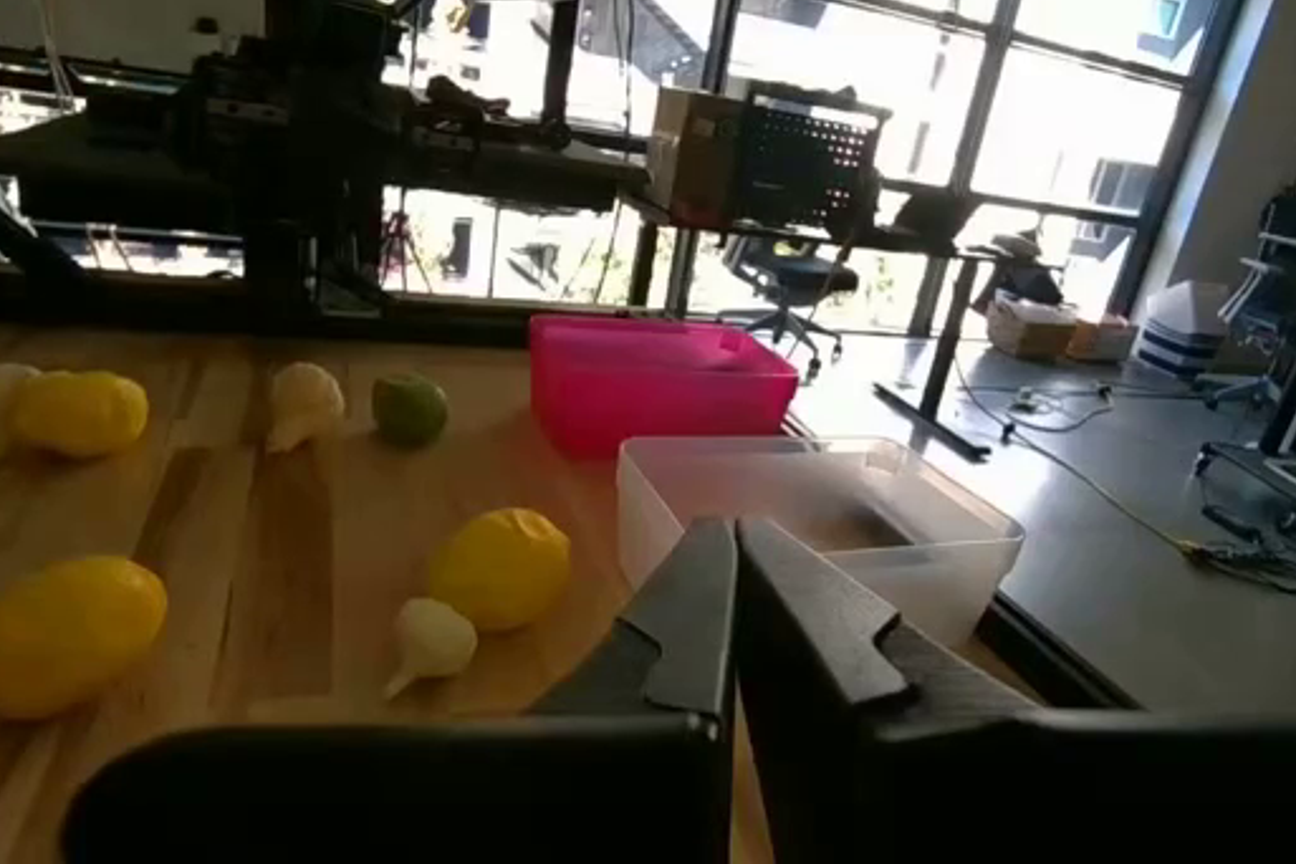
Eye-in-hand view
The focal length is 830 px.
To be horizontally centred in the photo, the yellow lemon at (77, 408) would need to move right.
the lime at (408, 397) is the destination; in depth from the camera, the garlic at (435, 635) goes farther
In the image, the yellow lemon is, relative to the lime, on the left.
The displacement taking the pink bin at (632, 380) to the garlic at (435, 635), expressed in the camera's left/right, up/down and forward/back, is 70 millimetres left, 111 millimetres down and 221 millimetres back.
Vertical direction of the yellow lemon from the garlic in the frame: up
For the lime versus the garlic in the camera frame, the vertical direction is up.
